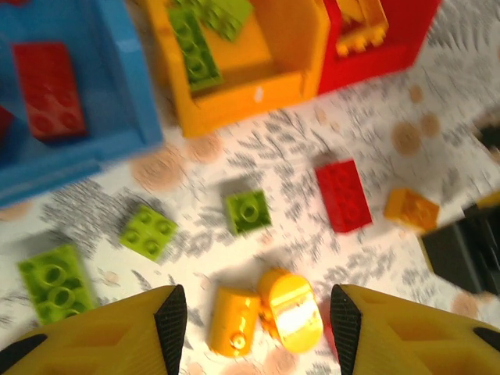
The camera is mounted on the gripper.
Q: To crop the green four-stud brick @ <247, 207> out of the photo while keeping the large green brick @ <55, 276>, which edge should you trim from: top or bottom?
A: Top.
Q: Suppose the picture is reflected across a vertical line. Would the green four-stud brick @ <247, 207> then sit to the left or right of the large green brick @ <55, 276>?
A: Left.
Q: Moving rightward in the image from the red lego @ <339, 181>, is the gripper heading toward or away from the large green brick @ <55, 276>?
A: Away from.
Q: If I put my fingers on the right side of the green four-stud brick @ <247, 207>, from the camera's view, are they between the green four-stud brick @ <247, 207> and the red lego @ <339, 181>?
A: Yes.
